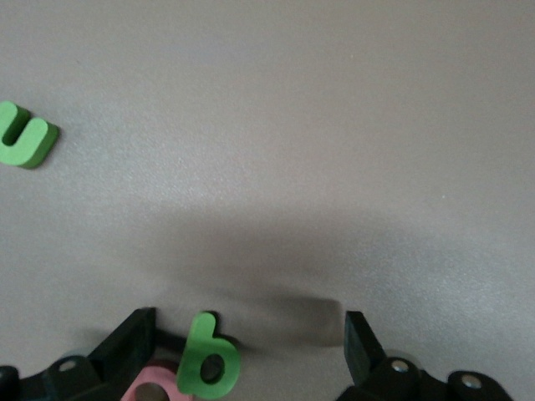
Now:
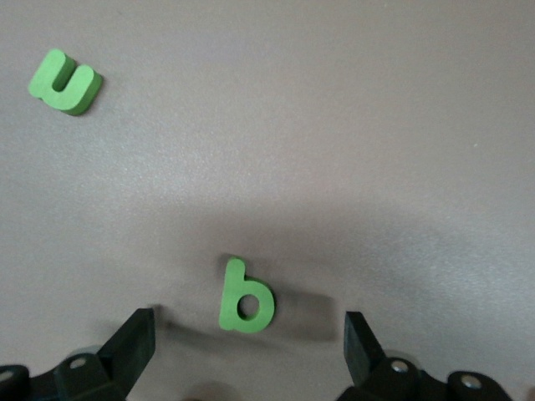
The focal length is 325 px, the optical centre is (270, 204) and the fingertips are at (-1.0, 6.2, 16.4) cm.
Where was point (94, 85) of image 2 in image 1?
[49, 138]
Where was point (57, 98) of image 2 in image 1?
[7, 152]
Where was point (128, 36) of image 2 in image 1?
[87, 85]
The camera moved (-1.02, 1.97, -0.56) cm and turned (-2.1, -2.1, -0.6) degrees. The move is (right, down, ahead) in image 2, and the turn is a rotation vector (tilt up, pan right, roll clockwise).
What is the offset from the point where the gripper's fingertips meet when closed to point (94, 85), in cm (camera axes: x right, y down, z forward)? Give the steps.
Same point in image 1: (49, 138)
Lens distortion: small
With the camera's turn undone = (49, 138) rotated by (2.1, 2.1, 0.6) degrees = (65, 125)
Parallax in y = 125 - 85 = 40 px
Pixels from centre = 125 - 204 = -79 px
Depth = (focal length × move down - pixels from centre × move ahead) / parallax = (325 × 1.97 - (-79) × (-0.56)) / 40 = (640.25 - 44.24) / 40 = 596.01 / 40 = 14.9 cm
Right of the camera = (x - centre x) × depth / focal length = (94 - 270) × 14.9 / 325 = -8.1 cm
Down from the camera = (y - centre y) × depth / focal length = (85 - 204) × 14.9 / 325 = -5.5 cm
From the fingertips = (right, down, depth) - fingertips = (-8.1, -5.5, 14.9) - (-1.0, 6.2, 16.4) = (-7.1, -11.7, -1.5) cm
If I closed now, would that point be between the fingertips? no
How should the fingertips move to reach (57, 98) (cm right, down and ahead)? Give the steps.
Same point in image 1: (7, 152)
Lens distortion: small
With the camera's turn undone = (7, 152) rotated by (2.1, 2.1, 0.6) degrees = (25, 139)
Parallax in y = 139 - 98 = 41 px
Pixels from centre = 139 - 204 = -65 px
Depth = (focal length × move down - pixels from centre × move ahead) / parallax = (325 × 1.97 - (-65) × (-0.56)) / 41 = (640.25 - 36.4) / 41 = 603.85 / 41 = 14.7 cm
Right of the camera ≈ -9.8 cm
Down from the camera ≈ -4.9 cm
From the fingertips = (right, down, depth) - fingertips = (-9.8, -4.9, 14.7) - (-1.0, 6.2, 16.4) = (-8.8, -11.1, -1.7) cm
If I closed now, would that point be between the fingertips? no
